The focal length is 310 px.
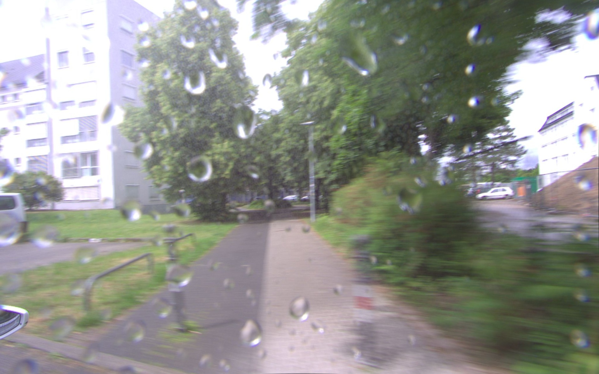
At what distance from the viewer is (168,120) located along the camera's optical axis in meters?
15.0

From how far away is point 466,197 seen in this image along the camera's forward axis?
15.3ft

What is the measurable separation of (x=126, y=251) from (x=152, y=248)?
0.67 metres

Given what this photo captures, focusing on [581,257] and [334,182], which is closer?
[581,257]

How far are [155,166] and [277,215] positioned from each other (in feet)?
26.1

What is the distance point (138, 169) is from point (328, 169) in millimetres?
21986

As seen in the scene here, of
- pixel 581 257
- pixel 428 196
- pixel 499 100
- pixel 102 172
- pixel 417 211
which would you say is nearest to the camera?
pixel 499 100

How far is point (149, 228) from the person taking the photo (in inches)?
531

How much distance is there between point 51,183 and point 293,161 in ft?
69.5

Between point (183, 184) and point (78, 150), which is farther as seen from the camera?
point (78, 150)

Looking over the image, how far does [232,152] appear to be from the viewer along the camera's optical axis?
15.3 m

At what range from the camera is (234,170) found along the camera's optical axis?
1649 cm

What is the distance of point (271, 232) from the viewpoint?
1126cm

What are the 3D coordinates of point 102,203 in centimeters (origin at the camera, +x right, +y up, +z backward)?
(-1790, -97, -2783)

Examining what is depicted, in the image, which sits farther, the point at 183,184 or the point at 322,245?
the point at 183,184

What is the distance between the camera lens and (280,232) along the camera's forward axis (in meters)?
11.3

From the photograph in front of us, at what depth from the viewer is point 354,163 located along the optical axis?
1129 cm

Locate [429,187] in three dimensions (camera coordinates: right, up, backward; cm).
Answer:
(219, 9, -518)

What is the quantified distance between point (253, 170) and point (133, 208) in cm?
1852

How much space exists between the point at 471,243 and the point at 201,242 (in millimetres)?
6682

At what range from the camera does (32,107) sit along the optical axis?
30623 mm

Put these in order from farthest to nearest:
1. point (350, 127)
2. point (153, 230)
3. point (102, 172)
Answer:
1. point (102, 172)
2. point (153, 230)
3. point (350, 127)

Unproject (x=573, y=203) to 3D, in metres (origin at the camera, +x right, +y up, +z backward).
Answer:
(14.61, -0.54, -16.36)
